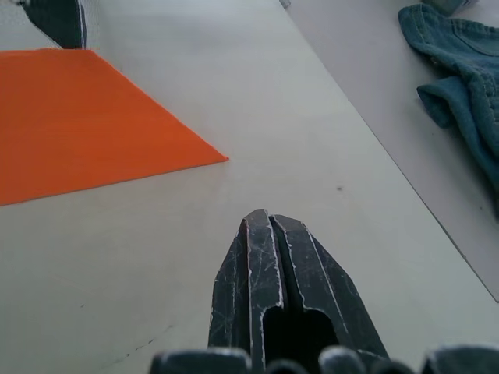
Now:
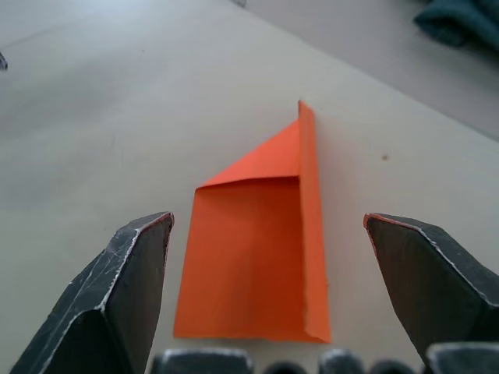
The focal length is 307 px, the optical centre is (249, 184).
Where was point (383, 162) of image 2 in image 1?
[337, 192]
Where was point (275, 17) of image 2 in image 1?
[307, 31]
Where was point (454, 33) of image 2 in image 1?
[445, 115]
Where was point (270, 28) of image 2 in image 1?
[299, 38]
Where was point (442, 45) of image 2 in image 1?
[432, 120]
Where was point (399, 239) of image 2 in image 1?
on the gripper
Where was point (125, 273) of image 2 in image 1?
on the gripper
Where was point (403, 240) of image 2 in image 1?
on the gripper
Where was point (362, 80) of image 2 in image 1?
[353, 118]
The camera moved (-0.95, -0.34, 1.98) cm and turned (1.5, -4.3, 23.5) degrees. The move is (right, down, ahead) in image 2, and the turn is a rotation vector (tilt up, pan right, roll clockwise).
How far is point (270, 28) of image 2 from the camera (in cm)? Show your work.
Match in image 1: (299, 38)
Lens distortion: small
With the camera's turn undone = (299, 38) rotated by (-1.5, 4.3, -23.5) degrees = (261, 34)
Disparity in x = 261 - 270 = -9 px, too small to triangulate
Depth ~ 29.4 cm
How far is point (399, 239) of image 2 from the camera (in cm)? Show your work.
Match in image 1: it moves with the camera, so can't triangulate
Depth ~ 8.3 cm
